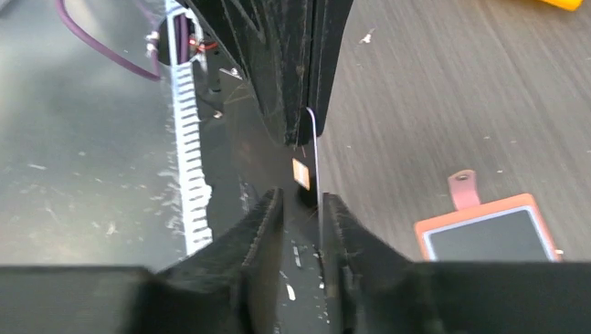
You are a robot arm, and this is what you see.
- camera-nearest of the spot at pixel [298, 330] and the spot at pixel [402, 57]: spot at pixel [298, 330]
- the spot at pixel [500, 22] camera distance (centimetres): 39.8
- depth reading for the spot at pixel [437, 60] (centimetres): 40.1
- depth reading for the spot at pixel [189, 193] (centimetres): 42.1
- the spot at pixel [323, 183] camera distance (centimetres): 39.0
